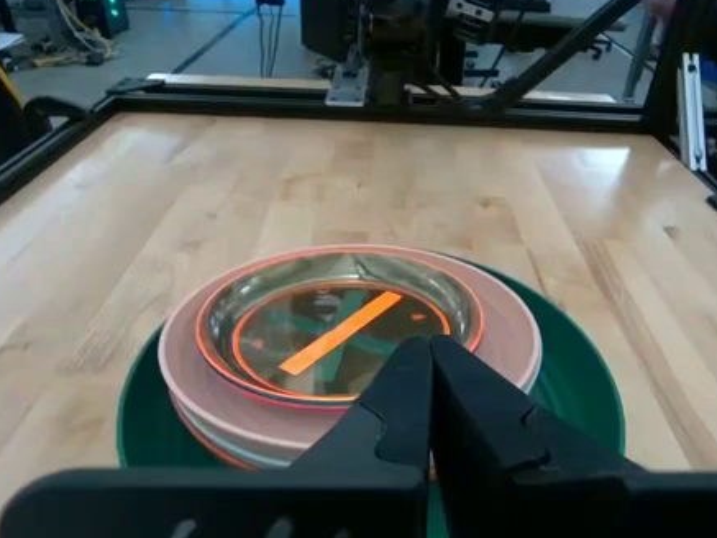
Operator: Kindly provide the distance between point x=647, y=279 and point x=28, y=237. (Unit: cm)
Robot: Somewhere around 52.8 cm.
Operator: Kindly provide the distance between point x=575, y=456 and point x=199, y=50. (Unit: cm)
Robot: Somewhere around 468.2 cm.
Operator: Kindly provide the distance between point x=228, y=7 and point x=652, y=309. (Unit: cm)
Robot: Somewhere around 558.4 cm.
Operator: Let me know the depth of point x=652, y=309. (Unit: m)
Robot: Looks like 0.399 m.
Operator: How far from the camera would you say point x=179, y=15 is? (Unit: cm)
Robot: About 518.2 cm.
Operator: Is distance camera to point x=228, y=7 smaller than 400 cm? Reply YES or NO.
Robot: NO
